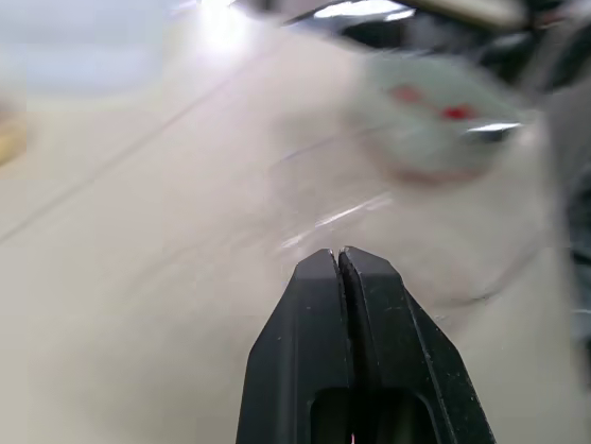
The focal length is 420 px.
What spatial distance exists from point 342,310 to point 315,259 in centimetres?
1.8

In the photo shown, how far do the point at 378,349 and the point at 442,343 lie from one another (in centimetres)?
1.2

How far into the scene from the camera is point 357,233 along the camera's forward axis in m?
0.34

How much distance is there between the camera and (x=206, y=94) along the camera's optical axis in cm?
47.6

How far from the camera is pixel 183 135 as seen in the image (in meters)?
0.40

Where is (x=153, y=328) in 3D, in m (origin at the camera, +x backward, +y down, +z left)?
(-0.242, 0.062, 0.083)

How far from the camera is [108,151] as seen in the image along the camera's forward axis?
36.0cm

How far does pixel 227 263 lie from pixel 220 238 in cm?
2.5

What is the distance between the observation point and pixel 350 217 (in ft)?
1.17

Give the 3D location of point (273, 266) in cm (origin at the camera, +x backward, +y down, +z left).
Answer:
(-29.6, 3.1, 1.6)

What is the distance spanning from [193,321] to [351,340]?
20.1 centimetres

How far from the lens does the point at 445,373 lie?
0.06 m

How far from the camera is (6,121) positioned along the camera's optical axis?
329 mm

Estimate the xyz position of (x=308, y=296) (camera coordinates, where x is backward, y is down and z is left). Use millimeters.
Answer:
(-71, 13, -2)

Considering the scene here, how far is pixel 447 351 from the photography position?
64 mm

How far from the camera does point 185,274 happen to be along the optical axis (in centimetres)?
27.6

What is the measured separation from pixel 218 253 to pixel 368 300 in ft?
0.78

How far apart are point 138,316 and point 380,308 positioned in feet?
0.69
